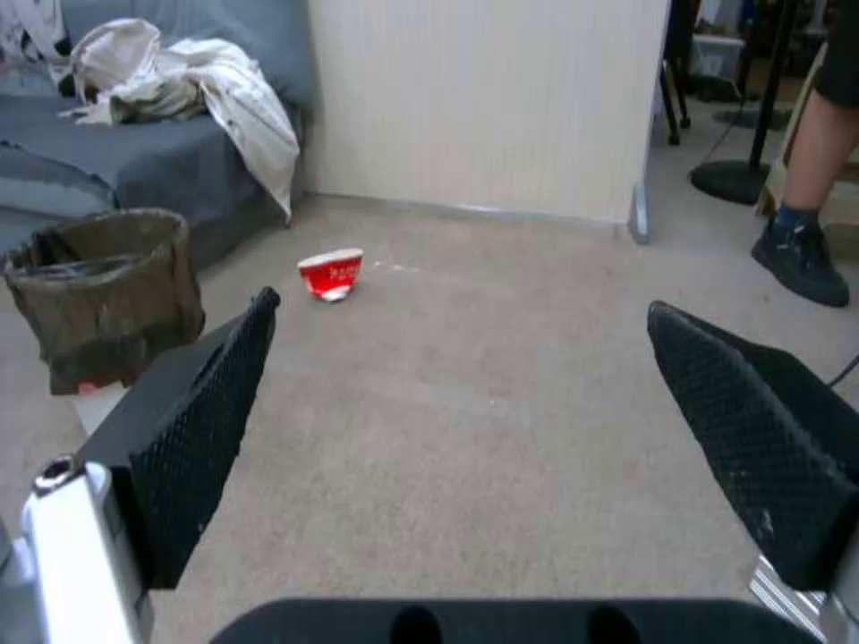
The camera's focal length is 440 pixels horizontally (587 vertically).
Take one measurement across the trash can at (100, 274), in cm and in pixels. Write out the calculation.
Actual size ≈ 27.1 cm
Edges: (89, 216), (121, 381)
Size in pixels = √((121 - 89)² + (381 - 216)²) = 168 px
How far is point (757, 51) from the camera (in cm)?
317.5
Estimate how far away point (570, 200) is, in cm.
143.0
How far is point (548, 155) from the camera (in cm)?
140.0
